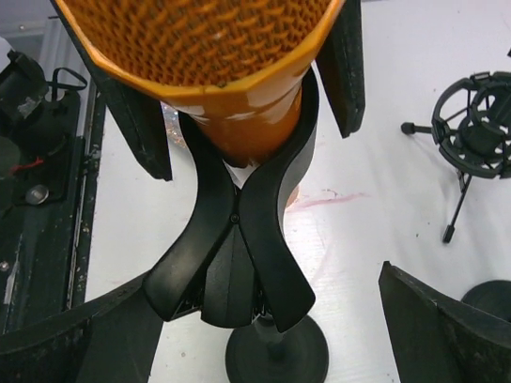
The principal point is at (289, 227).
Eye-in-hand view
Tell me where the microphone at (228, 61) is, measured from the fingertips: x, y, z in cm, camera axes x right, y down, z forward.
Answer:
(-0.4, -4.7, -8.8)
